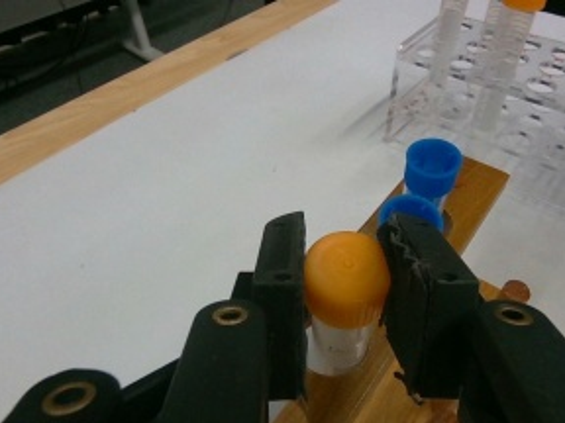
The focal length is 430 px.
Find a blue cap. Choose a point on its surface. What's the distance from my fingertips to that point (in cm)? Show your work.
Where the fingertips would meet: at (342, 263), depth ≈ 11.4 cm
Blue cap: at (434, 155), depth ≈ 13.0 cm
Ahead = object depth - fingertip depth = 13.0 - 11.4 = 1.6 cm
Right of the fingertips ≈ 3.0 cm
Down from the fingertips ≈ -3.2 cm
Total distance = √(ahead² + right² + down²) = √(1.6² + 3.0² + (-3.2)²) = 4.7 cm
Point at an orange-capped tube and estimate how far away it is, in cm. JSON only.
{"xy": [344, 267], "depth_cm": 8.4}
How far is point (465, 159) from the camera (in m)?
0.183
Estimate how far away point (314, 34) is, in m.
0.452
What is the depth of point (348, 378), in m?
0.119
